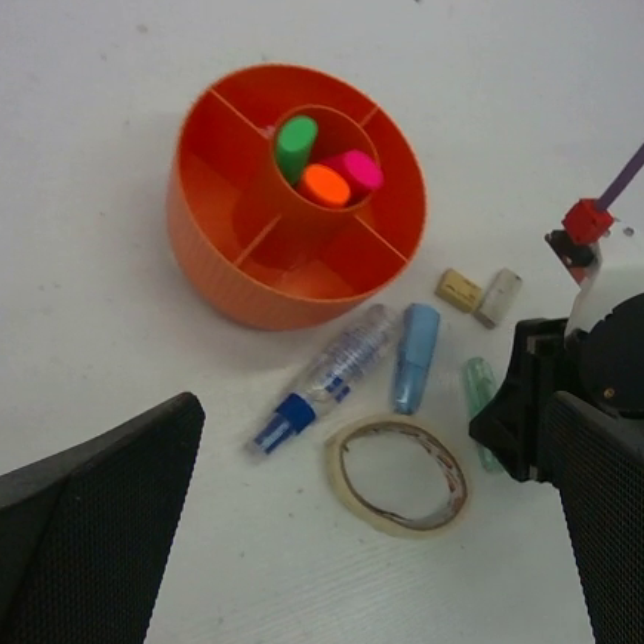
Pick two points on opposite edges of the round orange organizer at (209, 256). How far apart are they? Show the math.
Actual span ≈ 15.9 cm
Edges: (179, 264), (393, 122)
Span in the image = √((393 − 179)² + (264 − 122)²) = 257 px
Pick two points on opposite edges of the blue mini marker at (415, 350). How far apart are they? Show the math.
Actual span ≈ 8.4 cm
Edges: (403, 413), (425, 304)
Span in the image = √((425 − 403)² + (413 − 304)²) = 111 px
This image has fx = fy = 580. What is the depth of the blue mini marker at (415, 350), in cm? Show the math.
Distance from the camera = focal length × actual span ÷ span in the image = 580 × 8.4 ÷ 111 = 43.9 cm
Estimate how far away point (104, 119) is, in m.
0.386
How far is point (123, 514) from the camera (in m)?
0.108
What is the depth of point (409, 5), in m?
0.548
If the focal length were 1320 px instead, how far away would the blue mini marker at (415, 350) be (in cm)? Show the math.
Distance from the camera = focal length × actual span ÷ span in the image = 1320 × 8.4 ÷ 111 = 99.9 cm
